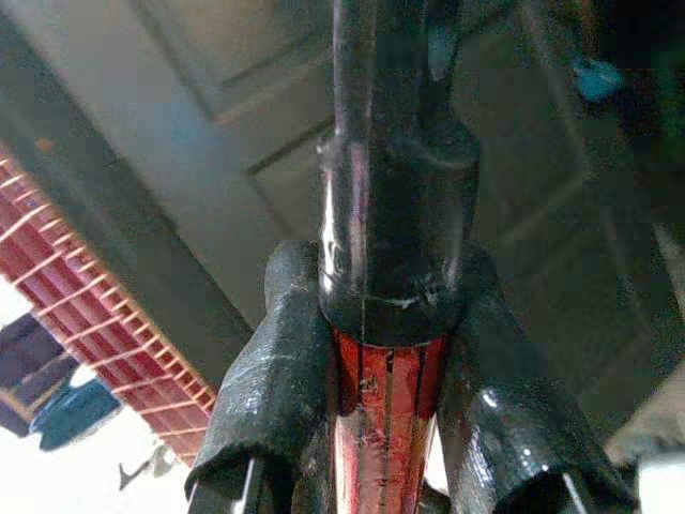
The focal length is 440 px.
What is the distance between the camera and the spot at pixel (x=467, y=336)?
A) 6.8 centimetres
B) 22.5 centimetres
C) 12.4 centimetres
A)
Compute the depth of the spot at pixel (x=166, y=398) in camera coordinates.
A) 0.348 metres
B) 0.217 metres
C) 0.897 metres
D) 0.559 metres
D)
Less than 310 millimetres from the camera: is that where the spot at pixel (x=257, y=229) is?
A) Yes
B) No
B)
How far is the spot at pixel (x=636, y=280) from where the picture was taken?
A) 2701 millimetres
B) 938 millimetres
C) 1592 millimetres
B)
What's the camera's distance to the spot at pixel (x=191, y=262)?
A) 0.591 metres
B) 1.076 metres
A)
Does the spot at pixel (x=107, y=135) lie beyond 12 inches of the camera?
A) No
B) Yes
B)
